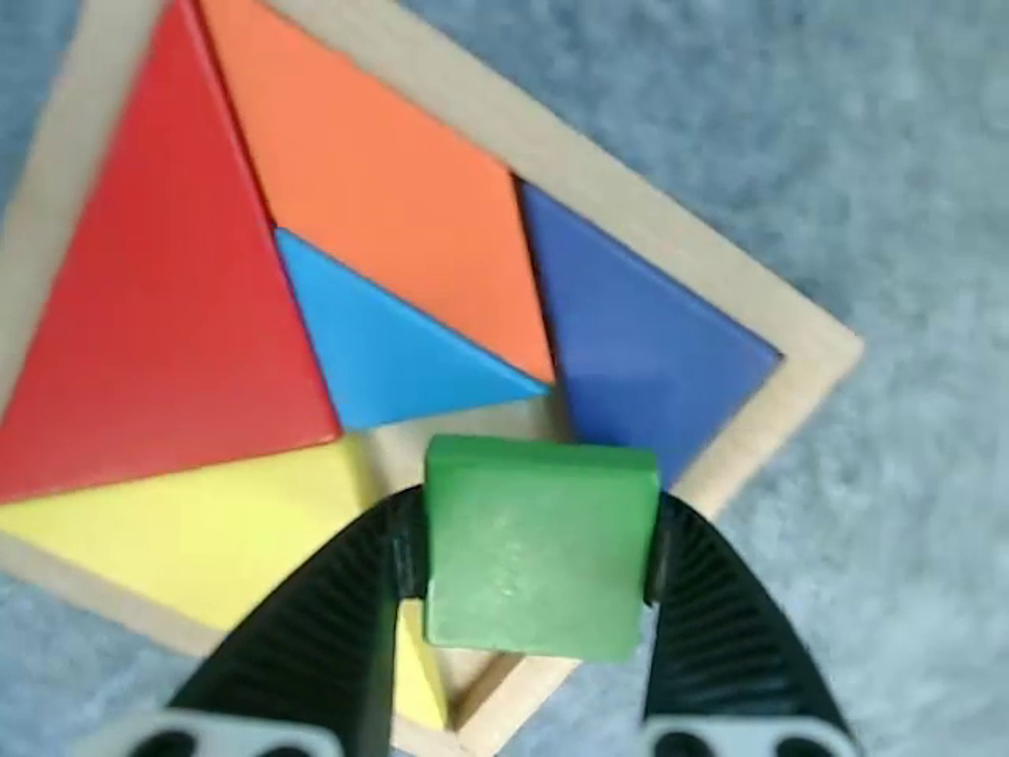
will need to grip the green square, how wide is it
Use centimetres. Number only. -> 3.4
What's the depth of the yellow triangle in this frame, in centimetres? Number only. -> 12.8
